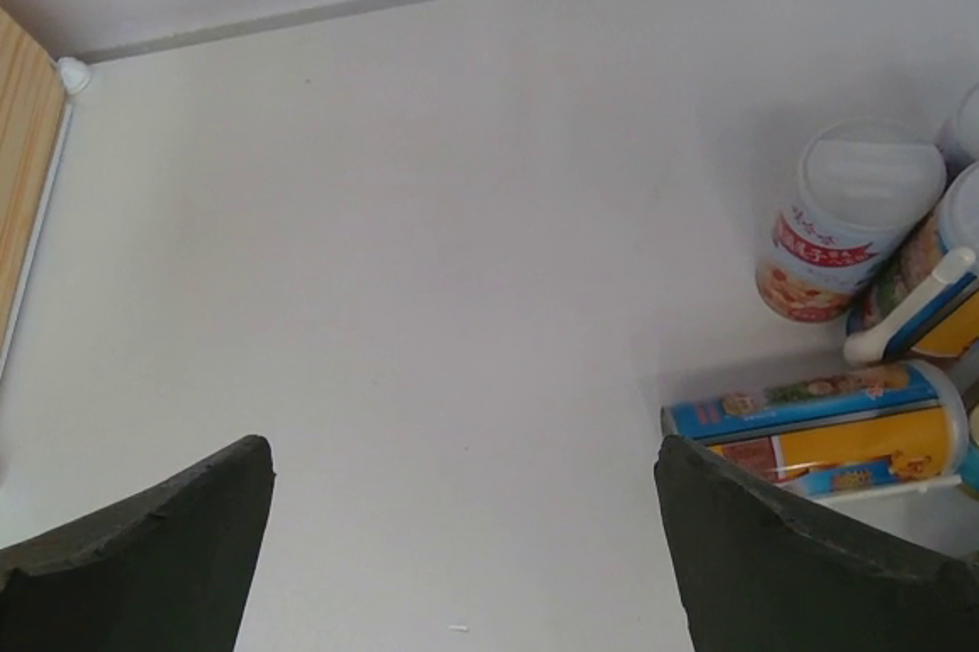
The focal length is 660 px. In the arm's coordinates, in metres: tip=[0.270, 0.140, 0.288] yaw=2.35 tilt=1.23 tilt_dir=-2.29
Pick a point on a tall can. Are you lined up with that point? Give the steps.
Tall can: pixel (872, 176)
Where the gripper would land if lowered vertically: (552, 544)
Error right in the picture ≈ 0.174 m
Error up in the picture ≈ 0.164 m
Picture right, in the arm's axes = (cos(yaw), sin(yaw)) = (cos(2.35), sin(2.35)) = (-0.703, 0.711)
Picture up, in the arm's axes = (-sin(yaw), cos(yaw)) = (-0.711, -0.703)
Move = error right × picture right + error up × picture up = 0.174 × (-0.703, 0.711) + 0.164 × (-0.711, -0.703) = (-0.239, 0.008) m
Target = tip + move = (0.270, 0.140) + (-0.239, 0.008) = (0.031, 0.148) m
Distance to move = √((-0.239)² + 0.008²) = 0.239 m
Lined up (within 0.02 m)? 0.239 ≥ 0.02, so no
